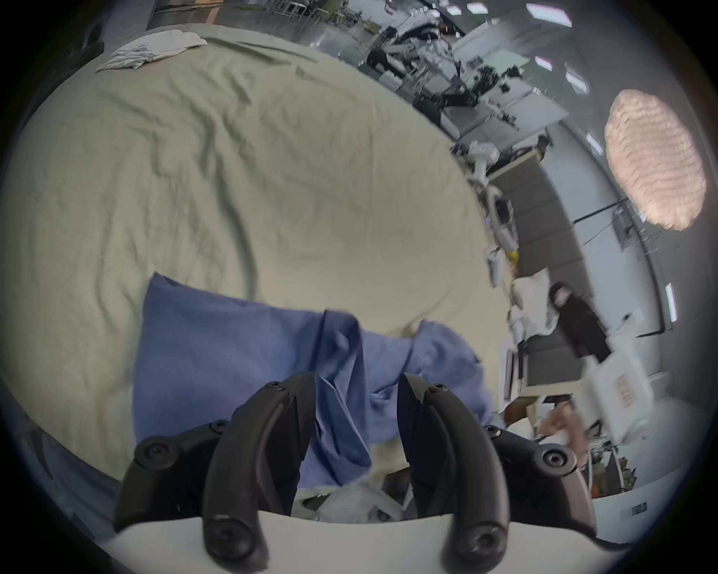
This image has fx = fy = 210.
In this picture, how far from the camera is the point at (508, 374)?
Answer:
about 19.4in
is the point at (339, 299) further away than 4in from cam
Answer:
yes
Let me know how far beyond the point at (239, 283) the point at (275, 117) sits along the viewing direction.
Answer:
about 2.5in
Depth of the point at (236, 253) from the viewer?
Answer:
about 6.8in
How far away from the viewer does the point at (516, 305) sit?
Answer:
about 25.8in
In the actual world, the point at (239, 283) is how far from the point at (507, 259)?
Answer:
about 36.7in
